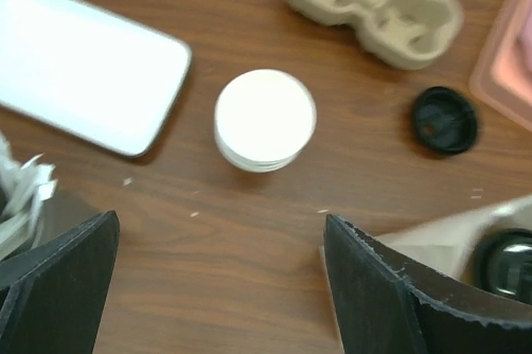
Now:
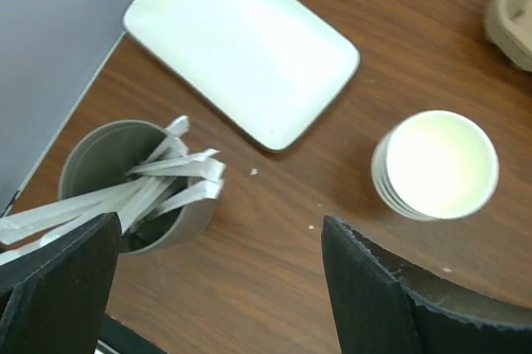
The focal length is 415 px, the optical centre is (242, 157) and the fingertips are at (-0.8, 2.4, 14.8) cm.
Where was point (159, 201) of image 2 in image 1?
[25, 234]
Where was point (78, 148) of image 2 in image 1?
out of view
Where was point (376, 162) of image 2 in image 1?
[218, 134]
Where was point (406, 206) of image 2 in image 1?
[252, 162]
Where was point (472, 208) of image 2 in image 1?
[303, 143]
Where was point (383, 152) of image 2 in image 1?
[217, 122]
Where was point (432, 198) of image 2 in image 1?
[268, 146]
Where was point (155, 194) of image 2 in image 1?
[16, 228]
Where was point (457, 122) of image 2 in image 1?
[270, 77]
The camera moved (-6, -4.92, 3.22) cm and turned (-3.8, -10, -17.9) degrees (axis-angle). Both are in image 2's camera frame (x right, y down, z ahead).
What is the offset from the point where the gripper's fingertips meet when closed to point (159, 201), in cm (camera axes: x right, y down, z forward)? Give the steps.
In image 1: (25, 234)
Lens distortion: small
Without the rotation = (25, 234) rotated by (3.8, 10, 17.9) degrees = (102, 148)
Shift in x = 102 - 159 = -57 px
Pixels from centre = 102 - 242 = -140 px
Depth = (focal length * move right - pixels from centre * move ahead) / shift = (415 * (-6) - (-140) * 3.22) / (-57) = (-2490 - (-450.8)) / (-57) = -2039.2 / (-57) = 35.8 cm
Right of the camera = (x - centre x) * depth / focal length = (159 - 242) * 35.8 / 415 = -7.2 cm
Down from the camera = (y - centre y) * depth / focal length = (201 - 157) * 35.8 / 415 = 3.8 cm
From the fingertips = (right, down, depth) - fingertips = (-7.2, 3.8, 35.8) - (-0.8, 2.4, 14.8) = (-6.4, 1.4, 21.0) cm
Between the fingers? no
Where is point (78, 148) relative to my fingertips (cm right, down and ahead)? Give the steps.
In image 1: out of view, so can't triangulate
Depth by eye ≈ 32.8 cm
Right of the camera = (x - centre x) * depth / focal length = (78 - 242) * 32.8 / 415 = -13.0 cm
Down from the camera = (y - centre y) * depth / focal length = (148 - 157) * 32.8 / 415 = -0.7 cm
From the fingertips = (right, down, depth) - fingertips = (-13.0, -0.7, 32.8) - (-0.8, 2.4, 14.8) = (-12.2, -3.1, 18.0) cm
Between the fingers? no
